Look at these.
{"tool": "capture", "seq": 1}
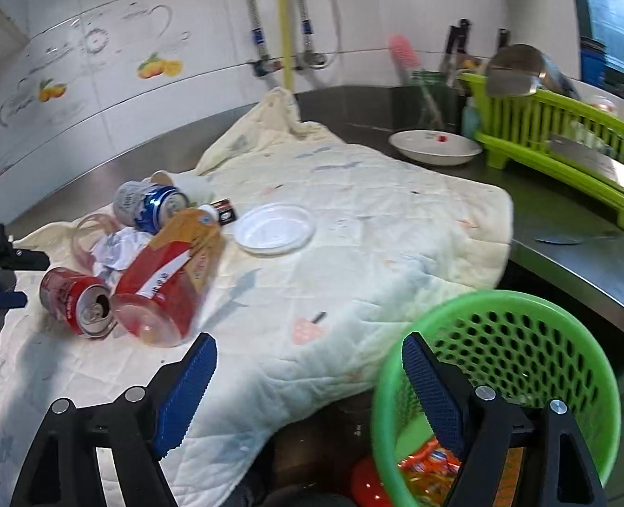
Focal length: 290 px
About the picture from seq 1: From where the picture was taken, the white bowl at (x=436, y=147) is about 536mm away.
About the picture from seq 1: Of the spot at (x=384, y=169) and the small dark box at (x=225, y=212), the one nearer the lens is the small dark box at (x=225, y=212).
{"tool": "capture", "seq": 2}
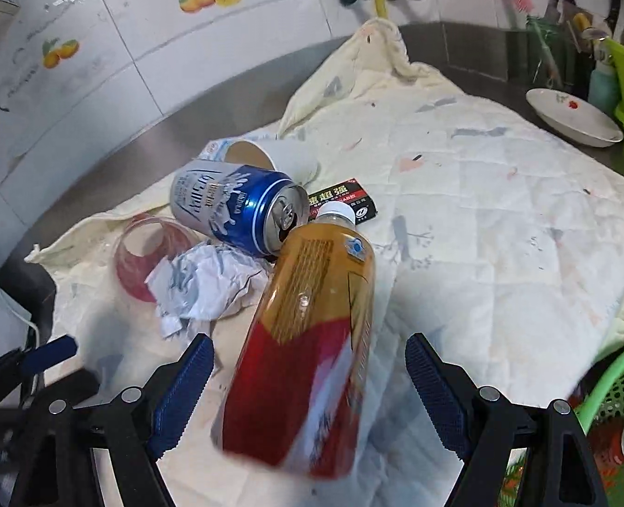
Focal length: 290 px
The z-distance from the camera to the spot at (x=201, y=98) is 368mm.
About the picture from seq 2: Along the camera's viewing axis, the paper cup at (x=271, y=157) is 234mm out.
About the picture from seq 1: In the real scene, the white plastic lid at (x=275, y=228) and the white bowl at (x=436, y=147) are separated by 413mm, point to point.
